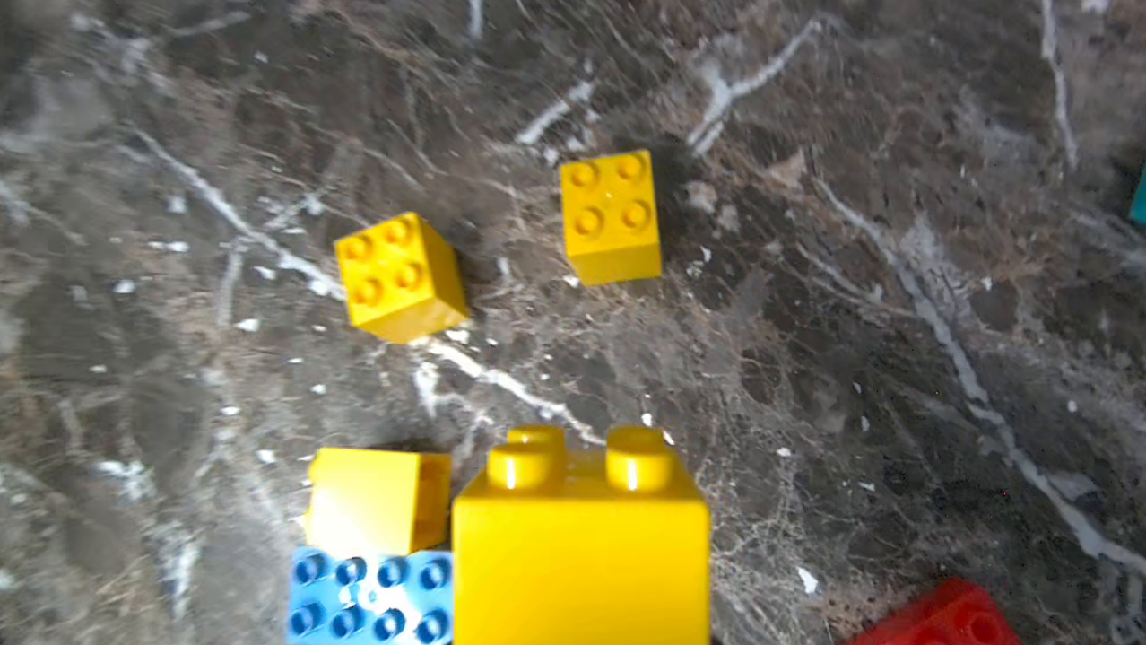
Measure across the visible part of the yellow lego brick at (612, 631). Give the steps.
Actual size ~ 3.1 cm
Opposite edges: (455, 631), (708, 631)
Size in the image = 708 - 455 = 253 px
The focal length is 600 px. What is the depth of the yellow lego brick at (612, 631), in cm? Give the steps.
Distance from the camera = focal length * actual size / size in the image = 600 * 3.1 / 253 = 7.4 cm
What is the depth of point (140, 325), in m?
0.28
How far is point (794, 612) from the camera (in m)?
0.21
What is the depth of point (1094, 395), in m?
0.20
